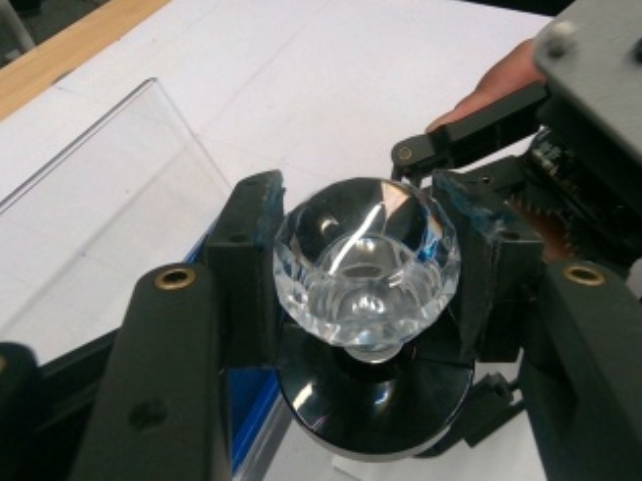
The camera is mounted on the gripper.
> How wide is the faceted crystal knob at column 365, row 241, so I know how far to open the claw?
Options: 1.0cm | 4.0cm | 2.0cm
4.0cm
